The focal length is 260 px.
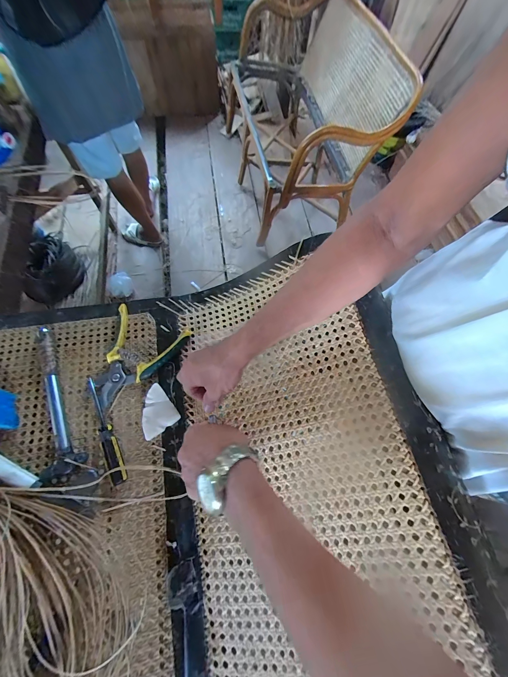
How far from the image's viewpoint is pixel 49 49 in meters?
0.682

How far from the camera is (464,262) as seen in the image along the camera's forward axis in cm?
24.4

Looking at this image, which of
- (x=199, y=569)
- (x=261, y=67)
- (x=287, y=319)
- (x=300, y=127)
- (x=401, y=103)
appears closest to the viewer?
(x=287, y=319)

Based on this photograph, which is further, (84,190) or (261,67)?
(261,67)

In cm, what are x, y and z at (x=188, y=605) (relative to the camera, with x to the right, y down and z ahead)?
(-8.5, 34.5, 34.1)

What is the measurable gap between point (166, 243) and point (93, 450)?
1327mm

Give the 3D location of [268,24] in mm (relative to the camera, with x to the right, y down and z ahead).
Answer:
(80, -1745, 1462)

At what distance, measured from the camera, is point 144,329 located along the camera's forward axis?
0.488 meters

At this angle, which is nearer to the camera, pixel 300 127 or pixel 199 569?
pixel 199 569

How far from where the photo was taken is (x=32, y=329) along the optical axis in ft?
1.517

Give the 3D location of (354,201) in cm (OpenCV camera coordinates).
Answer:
(74.6, -100.9, 194.3)

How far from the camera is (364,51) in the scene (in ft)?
4.016

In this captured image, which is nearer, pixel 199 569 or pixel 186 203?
pixel 199 569

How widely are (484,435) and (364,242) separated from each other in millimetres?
238

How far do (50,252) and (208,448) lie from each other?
1400mm

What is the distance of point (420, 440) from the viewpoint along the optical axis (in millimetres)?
322

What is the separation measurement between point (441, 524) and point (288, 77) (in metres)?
2.335

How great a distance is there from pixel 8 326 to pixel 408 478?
657mm

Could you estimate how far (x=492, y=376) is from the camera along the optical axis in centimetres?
22.3

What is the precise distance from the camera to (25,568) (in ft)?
1.065

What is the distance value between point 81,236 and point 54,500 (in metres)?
1.388

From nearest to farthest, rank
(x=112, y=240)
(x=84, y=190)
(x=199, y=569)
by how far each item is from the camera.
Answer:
1. (x=199, y=569)
2. (x=84, y=190)
3. (x=112, y=240)

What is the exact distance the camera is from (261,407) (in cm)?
39.9
